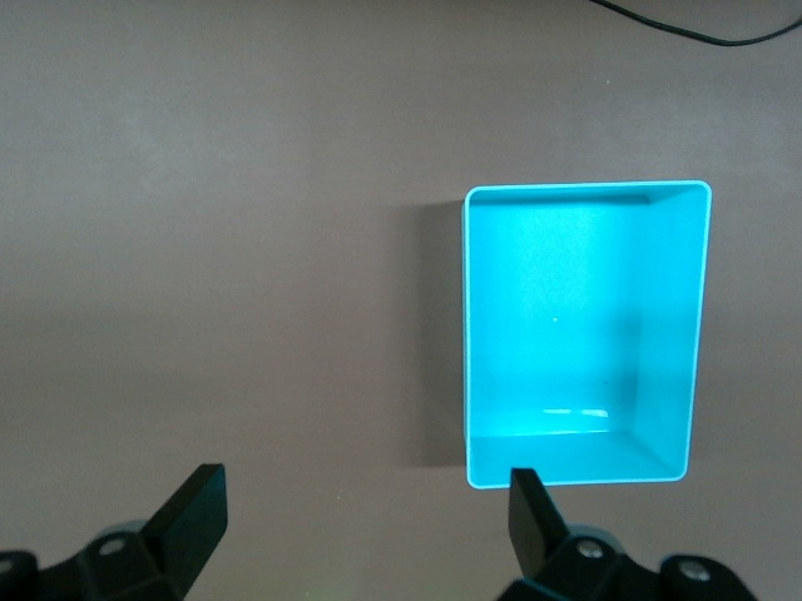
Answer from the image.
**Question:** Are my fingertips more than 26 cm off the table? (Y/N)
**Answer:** Y.

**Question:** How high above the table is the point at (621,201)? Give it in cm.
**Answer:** 0.0 cm.

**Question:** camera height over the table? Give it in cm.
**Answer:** 58.0 cm.

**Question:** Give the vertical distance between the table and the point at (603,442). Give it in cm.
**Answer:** 2.3 cm.

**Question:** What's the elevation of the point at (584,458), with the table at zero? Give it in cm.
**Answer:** 5.5 cm.

